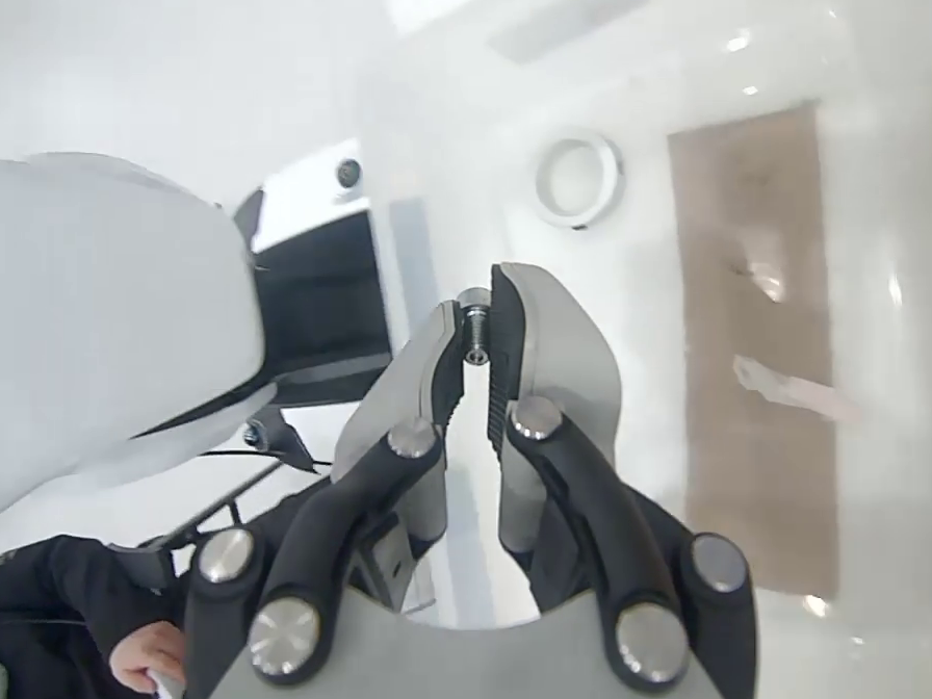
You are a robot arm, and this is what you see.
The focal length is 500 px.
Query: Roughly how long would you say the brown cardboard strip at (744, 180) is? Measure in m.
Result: 0.212
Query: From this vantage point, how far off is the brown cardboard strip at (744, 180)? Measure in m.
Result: 0.218
